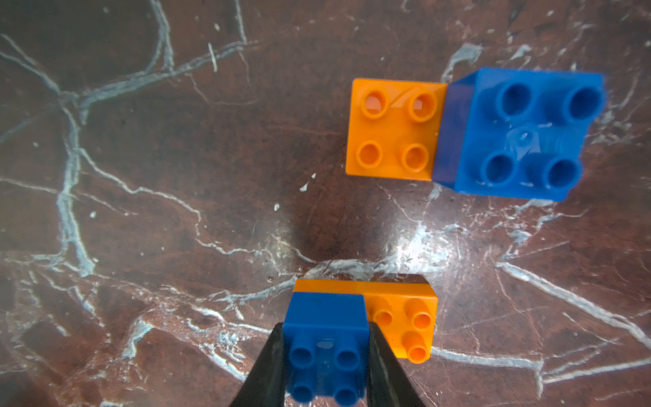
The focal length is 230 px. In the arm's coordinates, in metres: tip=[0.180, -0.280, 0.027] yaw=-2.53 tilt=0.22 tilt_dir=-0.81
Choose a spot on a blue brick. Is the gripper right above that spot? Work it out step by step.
Blue brick: at (326, 355)
Spot straight below the gripper: (324, 331)
Gap right in the image: about 0.001 m
Gap up in the image: about 0.002 m
Image right, in the arm's axes = (cos(yaw), sin(yaw)) = (cos(-2.53), sin(-2.53)) = (-0.819, -0.574)
Image up, in the arm's axes = (-sin(yaw), cos(yaw)) = (0.574, -0.819)
Move = gap right * image right + gap up * image up = 0.001 * (-0.819, -0.574) + 0.002 * (0.574, -0.819) = (0.000, -0.002) m
New position = tip + move = (0.180, -0.280) + (0.000, -0.002) = (0.180, -0.282) m
Length of the move = sqrt(0.000^2 + (-0.002)^2) = 0.002 m
Lined up (within 0.02 m)? 0.002 < 0.02, so yes
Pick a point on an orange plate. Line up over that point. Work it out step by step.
Orange plate: at (406, 309)
Spot straight below the gripper: (324, 331)
Gap right in the image: about 0.034 m
Gap up in the image: about 0.007 m
Image right, in the arm's axes = (cos(yaw), sin(yaw)) = (cos(-2.53), sin(-2.53)) = (-0.819, -0.574)
Image up, in the arm's axes = (-sin(yaw), cos(yaw)) = (0.574, -0.819)
Move = gap right * image right + gap up * image up = 0.034 * (-0.819, -0.574) + 0.007 * (0.574, -0.819) = (-0.024, -0.025) m
New position = tip + move = (0.180, -0.280) + (-0.024, -0.025) = (0.156, -0.305) m
Length of the move = sqrt((-0.024)^2 + (-0.025)^2) = 0.035 m
Lined up already (within 0.02 m)? 0.035 >= 0.02, so no
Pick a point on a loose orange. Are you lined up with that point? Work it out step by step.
Loose orange: at (390, 128)
Spot straight below the gripper: (324, 331)
Gap right in the image: about 0.024 m
Gap up in the image: about 0.076 m
Image right, in the arm's axes = (cos(yaw), sin(yaw)) = (cos(-2.53), sin(-2.53)) = (-0.819, -0.574)
Image up, in the arm's axes = (-sin(yaw), cos(yaw)) = (0.574, -0.819)
Move = gap right * image right + gap up * image up = 0.024 * (-0.819, -0.574) + 0.076 * (0.574, -0.819) = (0.024, -0.076) m
New position = tip + move = (0.180, -0.280) + (0.024, -0.076) = (0.204, -0.356) m
Length of the move = sqrt(0.024^2 + (-0.076)^2) = 0.080 m
Lined up (within 0.02 m)? 0.080 >= 0.02, so no
